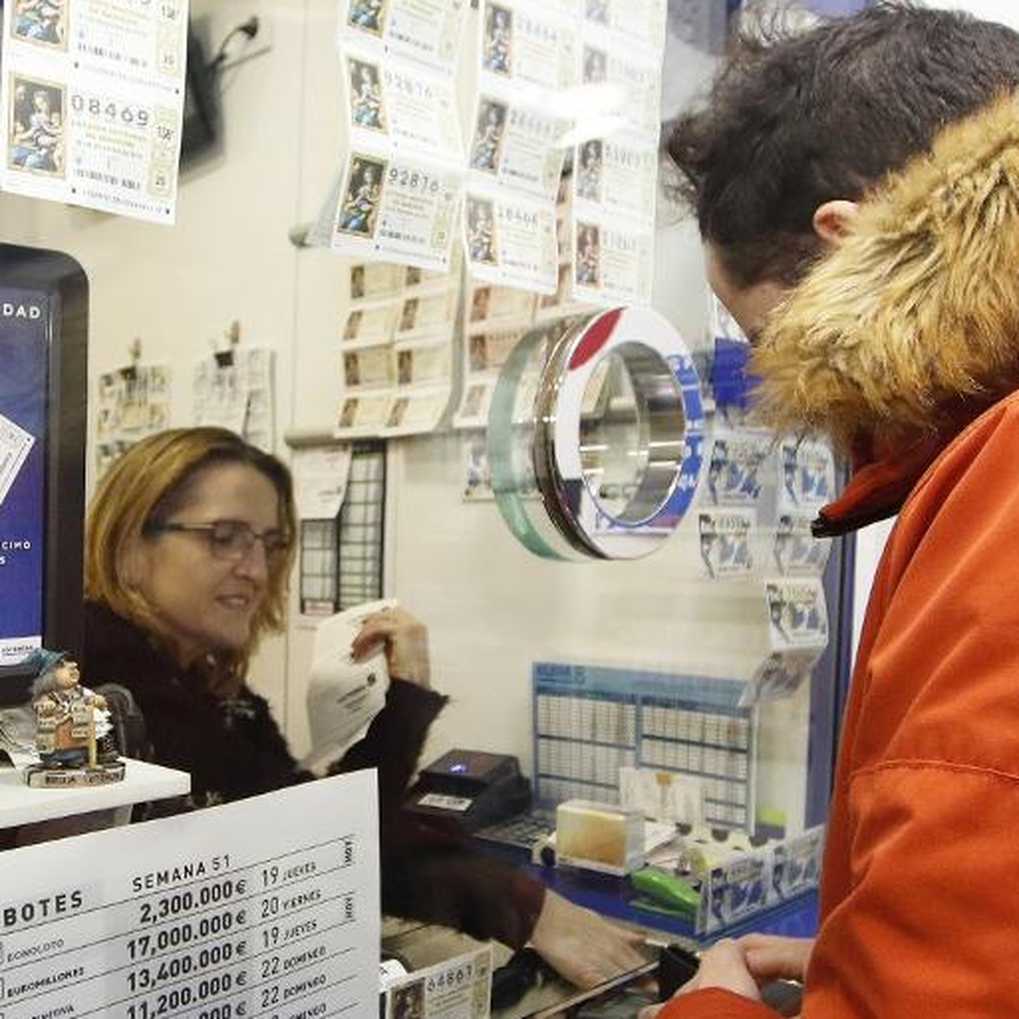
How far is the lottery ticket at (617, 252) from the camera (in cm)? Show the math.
Opposite edges: (617, 212), (616, 304)
Real size ≈ 10.3 cm
Size in the image = sqrt((617 - 616)^2 + (304 - 212)^2) = 92 px
Focal length ≈ 1310 px
Distance from the camera = focal length * real size / size in the image = 1310 * 10.3 / 92 = 146.7 cm
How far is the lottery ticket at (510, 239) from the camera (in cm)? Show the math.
Opposite edges: (506, 188), (506, 288)
Real size ≈ 10.0 cm
Size in the image = 288 - 188 = 100 px
Distance from the camera = focal length * real size / size in the image = 1310 * 10.0 / 100 = 131.0 cm
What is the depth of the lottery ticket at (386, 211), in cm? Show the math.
Opposite edges: (332, 200), (457, 224)
Real size ≈ 11.4 cm
Size in the image = sqrt((457 - 332)^2 + (224 - 200)^2) = 127 px
Distance from the camera = focal length * real size / size in the image = 1310 * 11.4 / 127 = 117.6 cm
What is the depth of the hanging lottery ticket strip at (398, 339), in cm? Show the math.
Opposite edges: (396, 264), (396, 437)
Real size ≈ 17.6 cm
Size in the image = 437 - 264 = 173 px
Distance from the camera = focal length * real size / size in the image = 1310 * 17.6 / 173 = 133.3 cm
